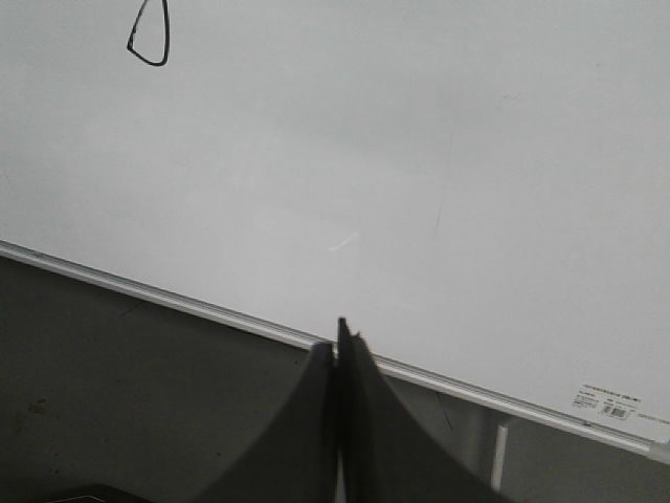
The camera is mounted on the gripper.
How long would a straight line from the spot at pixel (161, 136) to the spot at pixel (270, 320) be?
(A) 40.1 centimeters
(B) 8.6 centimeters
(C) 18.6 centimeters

C

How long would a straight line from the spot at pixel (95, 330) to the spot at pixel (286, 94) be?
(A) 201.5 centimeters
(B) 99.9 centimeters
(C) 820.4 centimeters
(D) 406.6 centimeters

B

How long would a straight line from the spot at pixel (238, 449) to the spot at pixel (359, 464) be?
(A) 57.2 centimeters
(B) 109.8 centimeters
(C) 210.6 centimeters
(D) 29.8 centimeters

B

